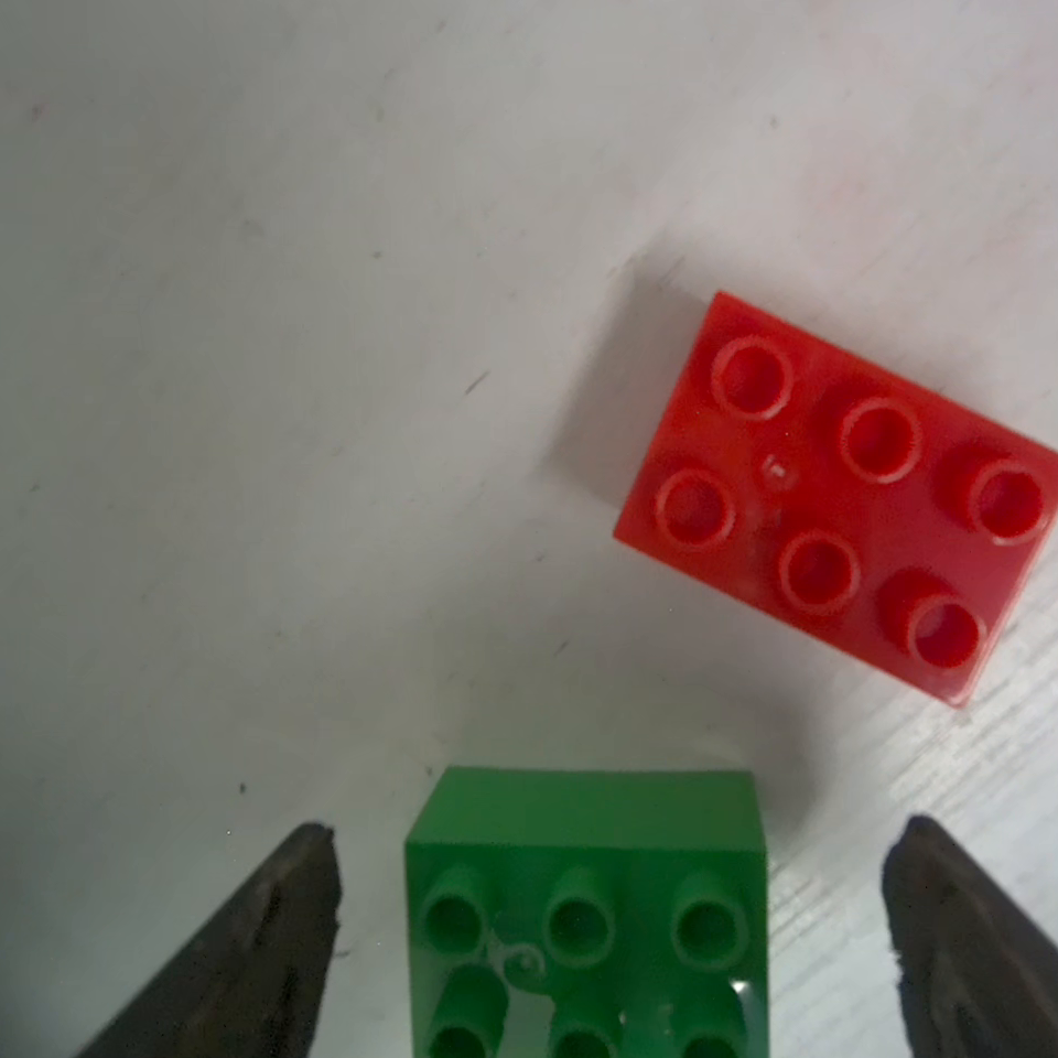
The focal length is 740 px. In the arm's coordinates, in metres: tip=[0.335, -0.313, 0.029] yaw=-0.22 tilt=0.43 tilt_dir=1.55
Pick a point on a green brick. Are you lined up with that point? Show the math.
Green brick: at (589, 931)
Where the gripper would land: (620, 857)
Offset right in the image ~ -0.005 m
Offset up in the image ~ -0.007 m
Image right, in the arm's axes = (cos(yaw), sin(yaw)) = (cos(-0.22), sin(-0.22)) = (0.976, -0.218)
Image up, in the arm's axes = (-sin(yaw), cos(yaw)) = (0.218, 0.976)
Move = offset right * image right + offset up * image up = -0.005 * (0.976, -0.218) + (-0.007) * (0.218, 0.976) = (-0.006, -0.006) m
Goal = tip + move = (0.335, -0.313) + (-0.006, -0.006) = (0.329, -0.319) m
Length of the move = sqrt((-0.006)**2 + (-0.006)**2) = 0.008 m
Lined up (within 0.02 m)? 0.008 < 0.02, so yes
